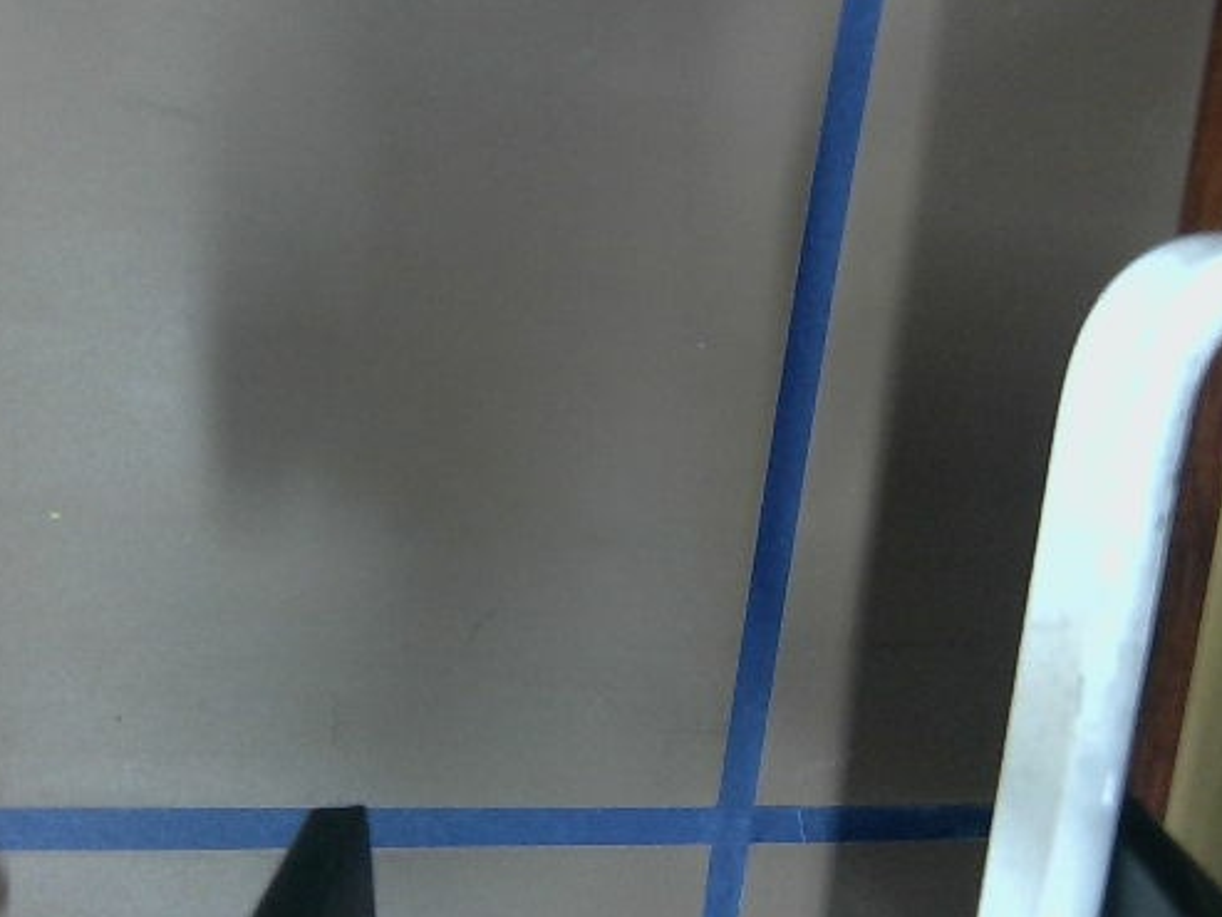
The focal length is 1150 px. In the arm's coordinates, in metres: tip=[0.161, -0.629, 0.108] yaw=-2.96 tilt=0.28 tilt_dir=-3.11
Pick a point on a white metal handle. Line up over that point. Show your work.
White metal handle: at (1089, 633)
Spot straight below the gripper: (549, 589)
Offset right in the image ~ 0.038 m
Offset up in the image ~ 0.034 m (measured parallel to the ground, though from here the point appears below the landing spot)
Image right, in the arm's axes = (cos(yaw), sin(yaw)) = (cos(-2.96), sin(-2.96)) = (-0.984, -0.181)
Image up, in the arm's axes = (-sin(yaw), cos(yaw)) = (0.181, -0.984)
Move = offset right * image right + offset up * image up = 0.038 * (-0.984, -0.181) + 0.034 * (0.181, -0.984) = (-0.031, -0.040) m
Target = tip + move = (0.161, -0.629) + (-0.031, -0.040) = (0.130, -0.669) m
Length of the move = sqrt((-0.031)**2 + (-0.040)**2) = 0.051 m
Lined up before the move (within 0.02 m)? 0.051 >= 0.02, so no
